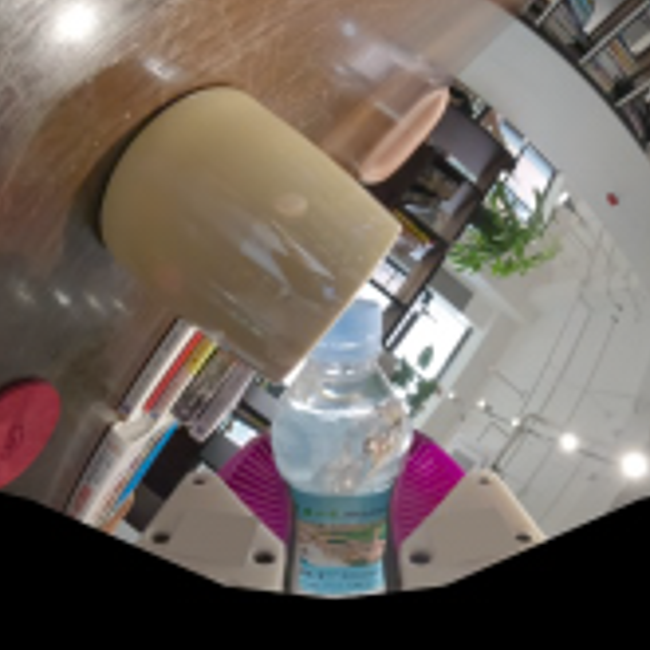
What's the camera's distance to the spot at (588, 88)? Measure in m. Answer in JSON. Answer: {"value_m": 1.36}
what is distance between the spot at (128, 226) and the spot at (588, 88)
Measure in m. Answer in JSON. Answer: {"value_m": 2.74}
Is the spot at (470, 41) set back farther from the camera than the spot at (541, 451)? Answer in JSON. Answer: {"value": false}
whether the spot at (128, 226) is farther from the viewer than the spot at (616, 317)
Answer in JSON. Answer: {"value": false}
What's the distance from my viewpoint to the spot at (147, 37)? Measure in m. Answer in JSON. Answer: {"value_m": 0.06}
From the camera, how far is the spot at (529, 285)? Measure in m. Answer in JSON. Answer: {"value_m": 5.52}
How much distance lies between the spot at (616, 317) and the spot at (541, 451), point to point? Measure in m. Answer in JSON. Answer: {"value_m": 2.10}
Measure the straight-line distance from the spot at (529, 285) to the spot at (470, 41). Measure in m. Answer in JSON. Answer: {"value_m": 6.17}
